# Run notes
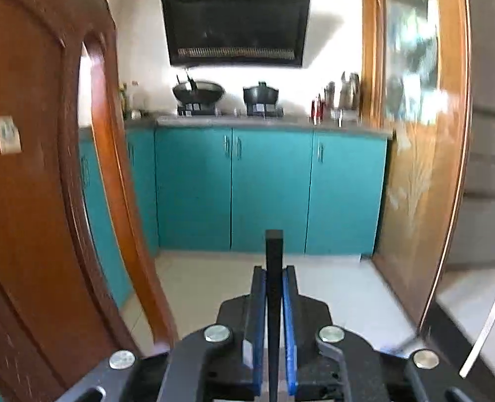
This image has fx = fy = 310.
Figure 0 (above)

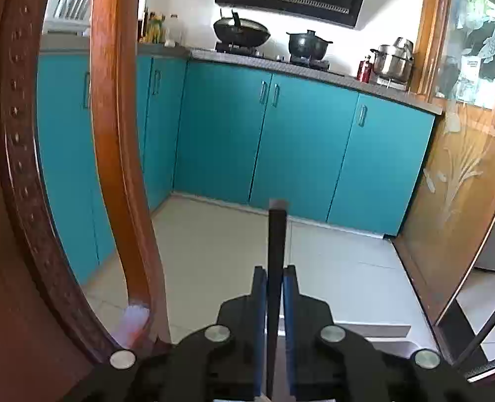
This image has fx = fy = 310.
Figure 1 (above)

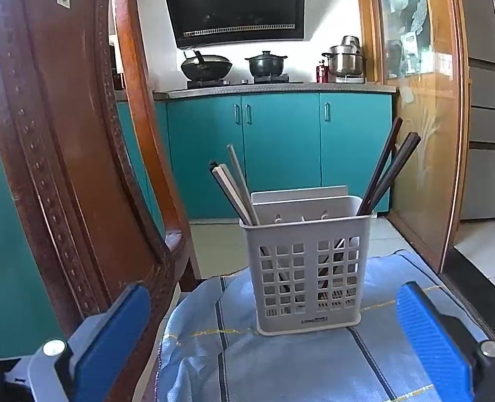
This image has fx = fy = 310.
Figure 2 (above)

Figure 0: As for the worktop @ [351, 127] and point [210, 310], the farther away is the worktop @ [351, 127].
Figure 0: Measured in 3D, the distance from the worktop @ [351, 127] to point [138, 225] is 141 cm.
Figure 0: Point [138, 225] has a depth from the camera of 37 cm.
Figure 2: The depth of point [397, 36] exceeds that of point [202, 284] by 92 cm.
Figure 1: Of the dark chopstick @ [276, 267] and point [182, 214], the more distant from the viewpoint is point [182, 214].
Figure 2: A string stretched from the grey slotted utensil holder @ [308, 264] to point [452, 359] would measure 27 cm.
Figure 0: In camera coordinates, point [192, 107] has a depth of 170 cm.
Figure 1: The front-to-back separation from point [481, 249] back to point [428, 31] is 62 cm.
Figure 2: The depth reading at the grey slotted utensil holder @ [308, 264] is 33 cm.
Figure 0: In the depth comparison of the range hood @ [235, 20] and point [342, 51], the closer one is the range hood @ [235, 20].
